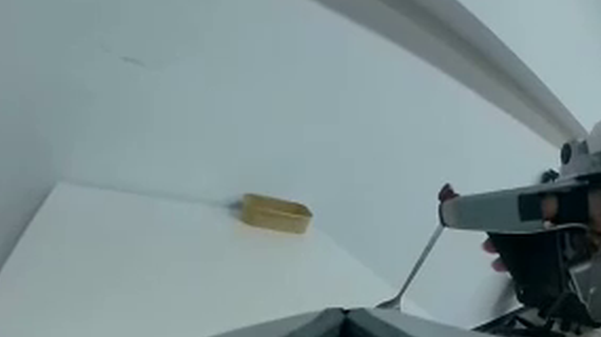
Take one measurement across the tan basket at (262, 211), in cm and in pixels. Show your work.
Real size ≈ 16.3 cm
Edge pixels: (241, 207), (309, 221)
Size in pixels = sqrt((309 - 241)^2 + (221 - 207)^2) = 69 px
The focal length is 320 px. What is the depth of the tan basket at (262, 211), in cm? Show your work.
Depth = focal length * real size / size in pixels = 320 * 16.3 / 69 = 75.6 cm
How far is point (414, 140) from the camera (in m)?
1.13
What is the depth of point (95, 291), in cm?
32.1
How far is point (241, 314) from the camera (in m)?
0.40
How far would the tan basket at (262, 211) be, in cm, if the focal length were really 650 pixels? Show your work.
Depth = focal length * real size / size in pixels = 650 * 16.3 / 69 = 153.6 cm
